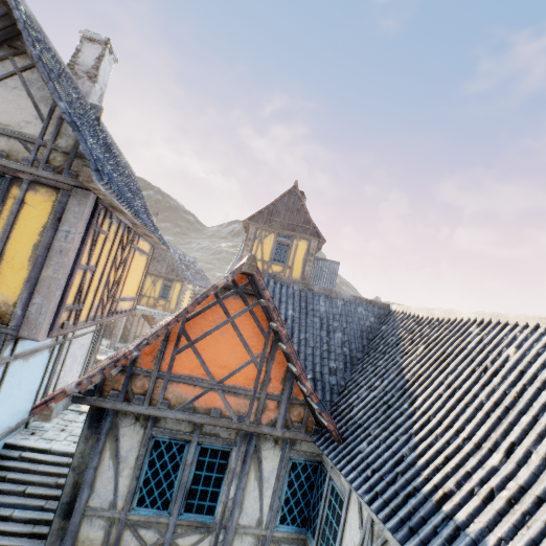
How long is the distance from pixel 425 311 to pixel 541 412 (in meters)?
4.23

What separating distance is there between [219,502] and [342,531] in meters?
2.41

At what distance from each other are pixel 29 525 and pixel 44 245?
210 inches

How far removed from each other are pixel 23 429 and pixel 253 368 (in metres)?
6.30

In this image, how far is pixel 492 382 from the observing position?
489 cm

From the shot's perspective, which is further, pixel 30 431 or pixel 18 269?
pixel 30 431

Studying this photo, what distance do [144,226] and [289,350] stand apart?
6.02 m

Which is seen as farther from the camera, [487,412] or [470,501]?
[487,412]

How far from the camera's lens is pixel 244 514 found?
6.84m

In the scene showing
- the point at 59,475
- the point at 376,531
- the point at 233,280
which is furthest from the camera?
the point at 59,475

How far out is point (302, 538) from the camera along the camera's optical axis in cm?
698

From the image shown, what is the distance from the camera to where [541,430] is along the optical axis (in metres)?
3.78

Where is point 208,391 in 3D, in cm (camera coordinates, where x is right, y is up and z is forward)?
(-114, -213, 632)

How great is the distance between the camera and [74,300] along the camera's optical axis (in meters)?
7.67

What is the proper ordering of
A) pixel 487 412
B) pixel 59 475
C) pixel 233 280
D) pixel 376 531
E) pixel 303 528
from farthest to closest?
pixel 59 475, pixel 303 528, pixel 233 280, pixel 376 531, pixel 487 412

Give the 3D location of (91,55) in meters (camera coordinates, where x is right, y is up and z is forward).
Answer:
(-5.51, 6.64, 10.04)

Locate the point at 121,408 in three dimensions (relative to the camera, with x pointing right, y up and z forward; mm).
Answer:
(-2546, -2277, 6041)

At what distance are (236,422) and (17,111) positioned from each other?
291 inches

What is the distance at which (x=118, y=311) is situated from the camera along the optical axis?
38.0 ft

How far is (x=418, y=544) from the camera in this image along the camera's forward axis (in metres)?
3.63

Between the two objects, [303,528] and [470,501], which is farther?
[303,528]

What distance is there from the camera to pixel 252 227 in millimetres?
19583

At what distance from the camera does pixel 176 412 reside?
6188 millimetres
